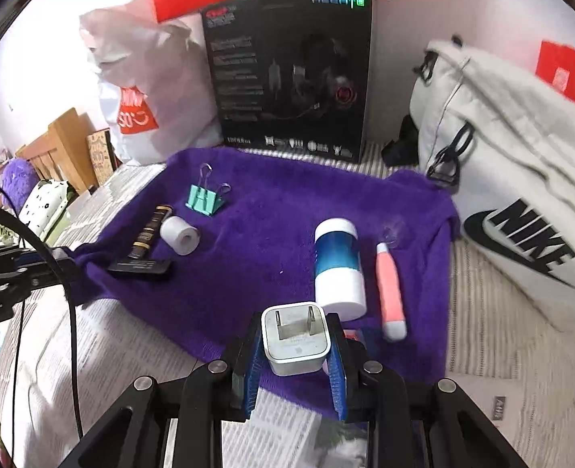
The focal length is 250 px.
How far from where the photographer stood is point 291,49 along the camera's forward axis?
229 mm

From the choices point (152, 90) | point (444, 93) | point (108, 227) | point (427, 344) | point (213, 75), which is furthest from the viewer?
point (213, 75)

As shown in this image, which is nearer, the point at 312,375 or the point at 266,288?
the point at 312,375

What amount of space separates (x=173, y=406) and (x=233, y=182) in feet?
0.872

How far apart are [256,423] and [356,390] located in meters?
0.115

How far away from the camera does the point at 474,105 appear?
150 mm

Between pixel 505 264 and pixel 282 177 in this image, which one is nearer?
pixel 505 264

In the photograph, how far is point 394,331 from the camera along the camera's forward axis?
15.5cm

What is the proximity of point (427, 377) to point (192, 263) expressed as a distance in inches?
8.47

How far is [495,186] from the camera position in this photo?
154 mm

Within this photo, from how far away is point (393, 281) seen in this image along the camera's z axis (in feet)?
0.595

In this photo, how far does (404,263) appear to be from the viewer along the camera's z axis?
202mm

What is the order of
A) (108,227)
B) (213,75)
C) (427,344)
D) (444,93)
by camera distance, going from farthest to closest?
(213,75) > (108,227) > (444,93) > (427,344)

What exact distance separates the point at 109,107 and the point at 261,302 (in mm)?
407

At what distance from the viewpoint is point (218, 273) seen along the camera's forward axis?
213 millimetres

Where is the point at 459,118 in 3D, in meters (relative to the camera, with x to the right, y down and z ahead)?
(0.149, -0.107, 0.162)

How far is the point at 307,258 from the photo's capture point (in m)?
0.216

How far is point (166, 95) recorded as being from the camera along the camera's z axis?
26.5cm

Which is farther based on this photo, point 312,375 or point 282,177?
point 282,177

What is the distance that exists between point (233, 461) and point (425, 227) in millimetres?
253

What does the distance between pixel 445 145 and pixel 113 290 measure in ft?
1.061

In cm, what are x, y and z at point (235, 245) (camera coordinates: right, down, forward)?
(-5.0, 1.0, 23.2)

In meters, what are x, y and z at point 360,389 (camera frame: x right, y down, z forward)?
(0.023, 0.048, 0.064)
